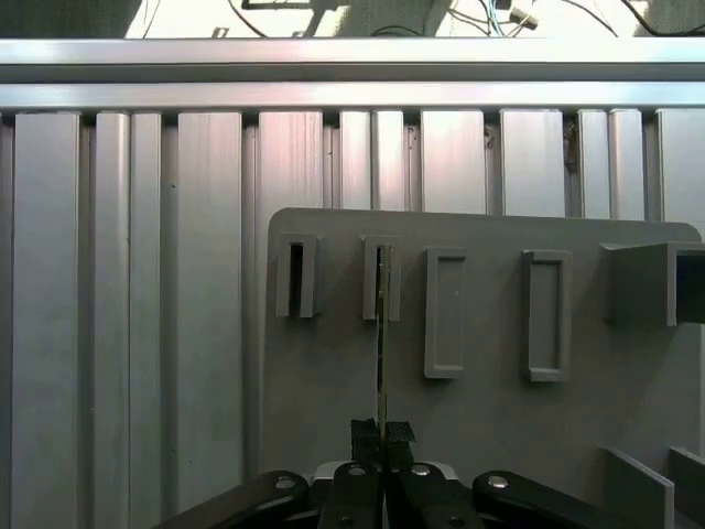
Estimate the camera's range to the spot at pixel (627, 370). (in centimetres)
20.4 centimeters.

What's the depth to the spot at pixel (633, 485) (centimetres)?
18.1 centimeters.

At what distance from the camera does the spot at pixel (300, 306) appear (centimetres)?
18.6 centimeters.

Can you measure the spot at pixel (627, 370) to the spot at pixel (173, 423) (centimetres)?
21.8 centimeters.

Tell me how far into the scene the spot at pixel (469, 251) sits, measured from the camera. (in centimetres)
20.4 centimeters.

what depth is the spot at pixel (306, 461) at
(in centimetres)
20.1 centimeters.

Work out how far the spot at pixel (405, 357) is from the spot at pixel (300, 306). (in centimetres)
5.6 centimeters.

